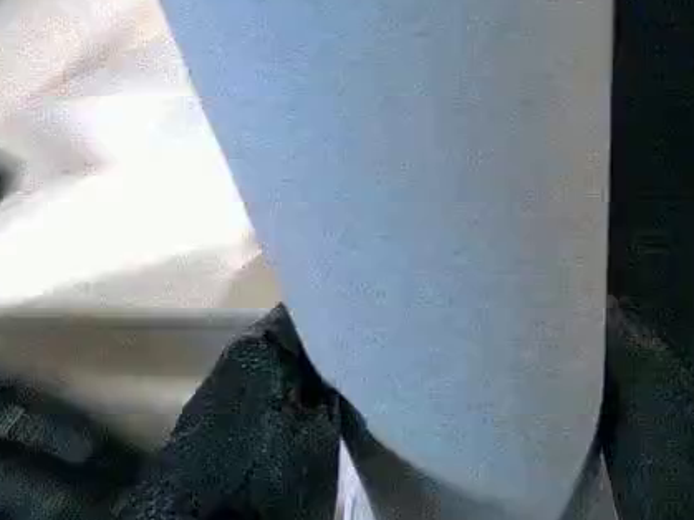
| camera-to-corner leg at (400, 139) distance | 6 cm |
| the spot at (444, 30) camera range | 5 cm |
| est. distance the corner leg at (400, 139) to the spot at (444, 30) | 1 cm |
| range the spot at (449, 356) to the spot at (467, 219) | 2 cm |
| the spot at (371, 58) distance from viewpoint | 6 cm |
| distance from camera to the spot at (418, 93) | 6 cm |
